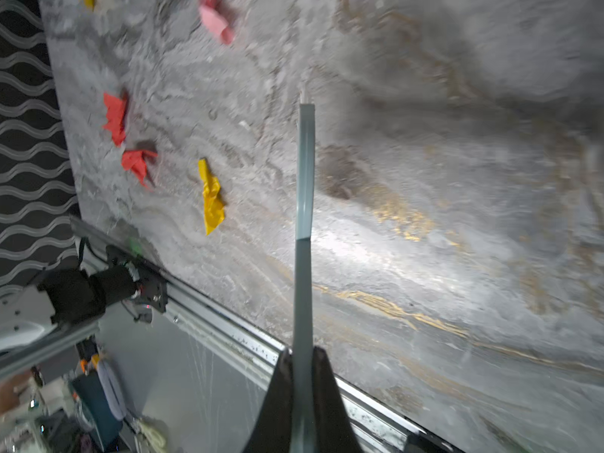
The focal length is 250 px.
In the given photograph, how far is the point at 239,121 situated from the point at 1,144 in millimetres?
590

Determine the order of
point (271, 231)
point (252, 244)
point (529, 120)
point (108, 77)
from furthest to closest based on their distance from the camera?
point (108, 77)
point (252, 244)
point (271, 231)
point (529, 120)

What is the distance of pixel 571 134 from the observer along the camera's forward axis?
0.490 ft

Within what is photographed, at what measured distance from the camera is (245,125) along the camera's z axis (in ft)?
0.91

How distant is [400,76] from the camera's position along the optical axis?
0.616 feet

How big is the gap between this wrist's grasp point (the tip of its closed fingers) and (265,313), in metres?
0.25

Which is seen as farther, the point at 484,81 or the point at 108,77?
the point at 108,77

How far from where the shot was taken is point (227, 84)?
27.5cm

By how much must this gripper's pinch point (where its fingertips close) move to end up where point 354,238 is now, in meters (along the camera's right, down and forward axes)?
(0.050, -0.038, 0.145)

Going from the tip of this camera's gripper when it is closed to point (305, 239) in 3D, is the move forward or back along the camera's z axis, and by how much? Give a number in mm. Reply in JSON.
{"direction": "forward", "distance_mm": 29}

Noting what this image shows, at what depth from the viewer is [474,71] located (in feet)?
0.54

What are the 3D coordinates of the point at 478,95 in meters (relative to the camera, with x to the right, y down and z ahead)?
(0.117, -0.081, 0.167)

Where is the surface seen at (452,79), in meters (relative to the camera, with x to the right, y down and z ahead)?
(0.103, -0.094, 0.172)

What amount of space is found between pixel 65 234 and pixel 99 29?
0.49 meters

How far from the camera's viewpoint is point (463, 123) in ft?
0.57

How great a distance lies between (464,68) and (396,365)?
0.786 ft

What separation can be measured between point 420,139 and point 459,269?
10.0 cm

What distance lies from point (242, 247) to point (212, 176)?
0.09 metres

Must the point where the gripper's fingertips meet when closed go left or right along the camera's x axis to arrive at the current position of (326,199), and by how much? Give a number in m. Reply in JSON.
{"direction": "right", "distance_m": 0.025}

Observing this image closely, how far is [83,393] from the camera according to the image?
2.282 feet

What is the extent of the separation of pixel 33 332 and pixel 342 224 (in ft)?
1.44

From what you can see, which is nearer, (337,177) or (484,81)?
(484,81)

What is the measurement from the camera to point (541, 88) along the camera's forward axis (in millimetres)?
151

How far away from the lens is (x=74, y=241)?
25.77 inches

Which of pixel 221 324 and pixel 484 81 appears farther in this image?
pixel 221 324

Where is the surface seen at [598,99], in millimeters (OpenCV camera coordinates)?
(165, -66, 141)

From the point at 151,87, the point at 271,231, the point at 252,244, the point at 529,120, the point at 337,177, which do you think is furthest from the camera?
the point at 151,87
